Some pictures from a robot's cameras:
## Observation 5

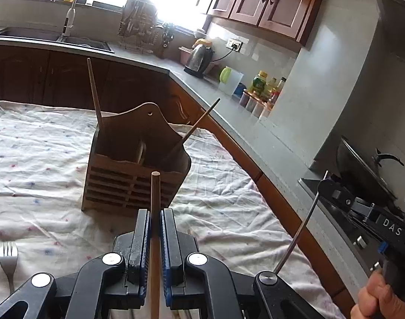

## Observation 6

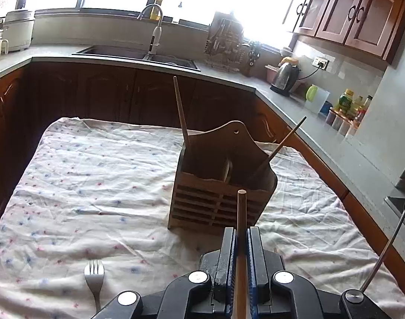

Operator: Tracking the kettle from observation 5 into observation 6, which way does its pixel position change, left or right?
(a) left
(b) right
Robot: (b) right
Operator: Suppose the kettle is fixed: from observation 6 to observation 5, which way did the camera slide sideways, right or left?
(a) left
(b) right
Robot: (b) right
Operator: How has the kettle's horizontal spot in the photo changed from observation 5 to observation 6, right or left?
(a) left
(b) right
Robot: (b) right
